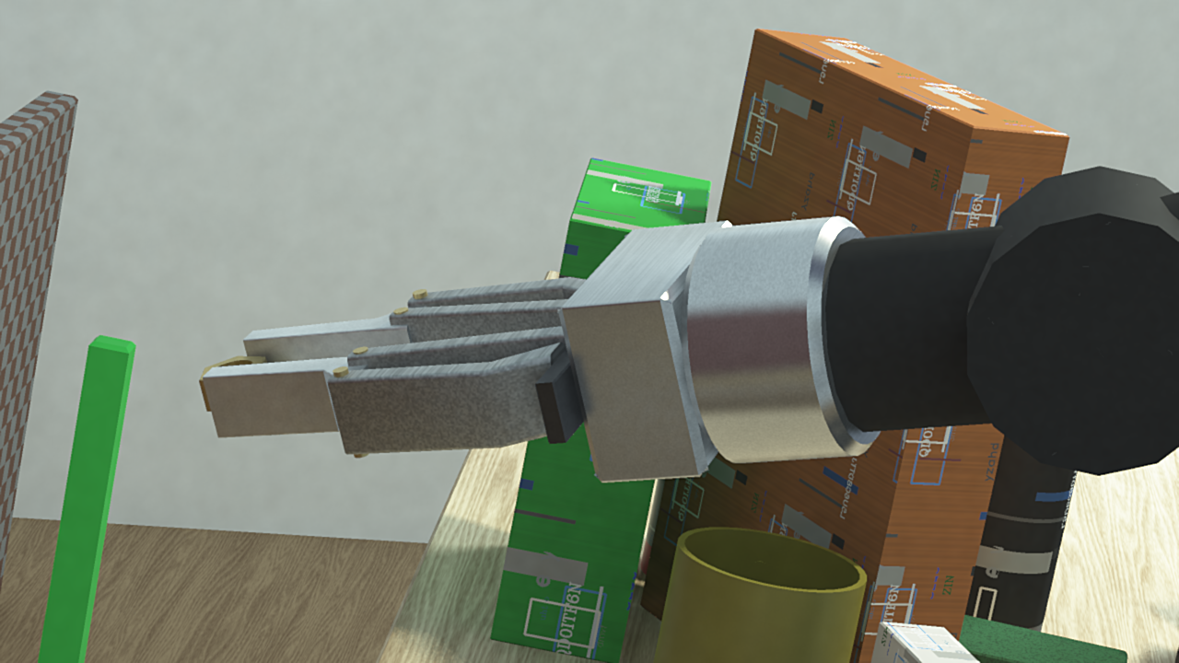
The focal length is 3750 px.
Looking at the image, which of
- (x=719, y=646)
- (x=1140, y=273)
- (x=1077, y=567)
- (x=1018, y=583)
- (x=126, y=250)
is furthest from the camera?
(x=126, y=250)

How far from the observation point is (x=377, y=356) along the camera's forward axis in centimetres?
109.0

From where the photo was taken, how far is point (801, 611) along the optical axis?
1581mm

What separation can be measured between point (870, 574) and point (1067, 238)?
26.22 inches

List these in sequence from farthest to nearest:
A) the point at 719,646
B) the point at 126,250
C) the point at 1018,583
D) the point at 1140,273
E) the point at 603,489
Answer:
the point at 126,250
the point at 1018,583
the point at 603,489
the point at 719,646
the point at 1140,273

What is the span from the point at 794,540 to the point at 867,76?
0.686 feet

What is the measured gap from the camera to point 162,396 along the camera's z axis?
485.7 cm

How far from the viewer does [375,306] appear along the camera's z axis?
493.1 cm

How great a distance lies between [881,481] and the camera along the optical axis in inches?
64.43

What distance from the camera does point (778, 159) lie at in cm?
172.6

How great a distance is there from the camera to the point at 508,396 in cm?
106.2

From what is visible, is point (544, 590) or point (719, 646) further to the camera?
point (544, 590)

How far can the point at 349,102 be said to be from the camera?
4.837 m

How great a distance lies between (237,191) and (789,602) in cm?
329.3

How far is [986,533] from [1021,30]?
340.3cm

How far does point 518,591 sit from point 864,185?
24.6 cm

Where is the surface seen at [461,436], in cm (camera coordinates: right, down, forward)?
(-3.7, 3.0, 107.0)

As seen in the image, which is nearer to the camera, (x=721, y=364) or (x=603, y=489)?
(x=721, y=364)

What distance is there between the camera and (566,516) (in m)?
1.707

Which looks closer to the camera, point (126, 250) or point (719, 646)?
point (719, 646)

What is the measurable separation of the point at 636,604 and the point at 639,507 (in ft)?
0.410

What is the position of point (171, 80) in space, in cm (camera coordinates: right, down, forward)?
(-52.8, -31.7, 474.0)

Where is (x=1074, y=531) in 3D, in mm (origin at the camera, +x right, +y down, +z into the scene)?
(272, 113, 2104)
